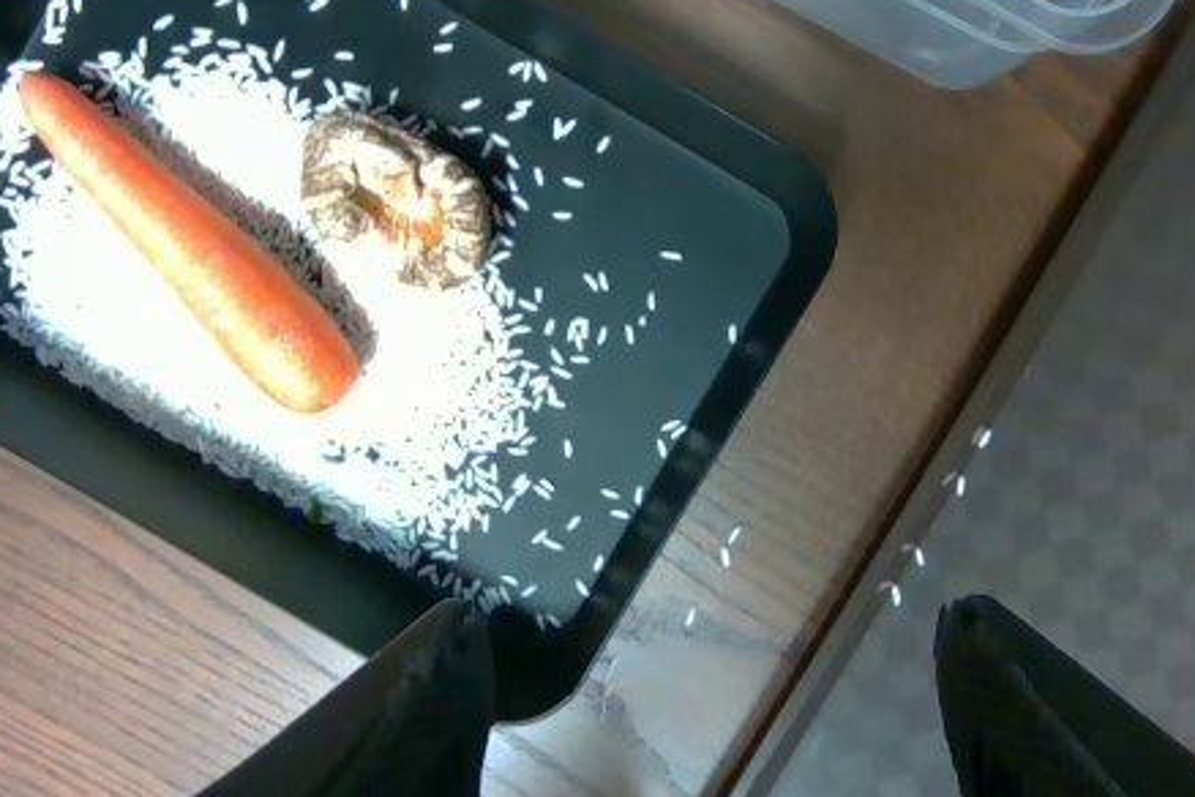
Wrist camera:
need width of the orange carrot
(Unit: centimetres) Reply in plain English.
Answer: It measures about 2.4 centimetres.
How far into the scene is the orange carrot, counting from the camera? (Unit: centimetres) Reply in plain English.
Answer: That's 26.0 centimetres.
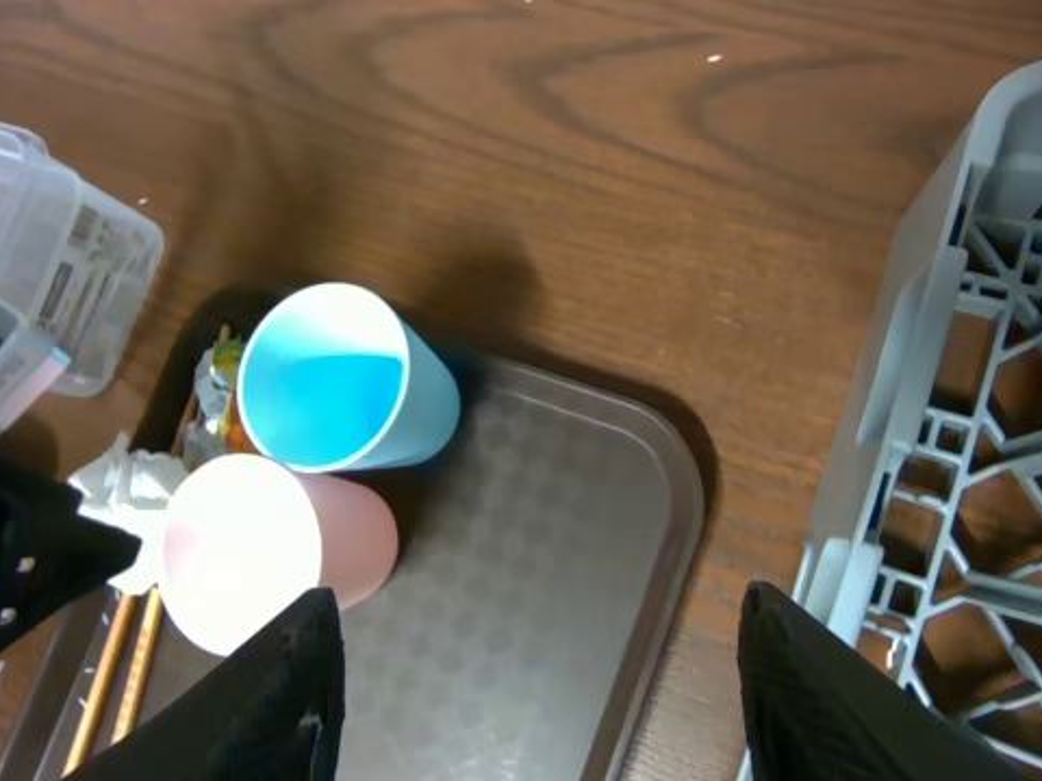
need width of the light blue cup
(Unit: centimetres) Reply in plain English.
Answer: It measures about 8.5 centimetres.
How far into the scene is the white napkin near x=126, y=480, counting from the camera? (Unit: centimetres) Reply in plain English.
Answer: That's 35.8 centimetres.
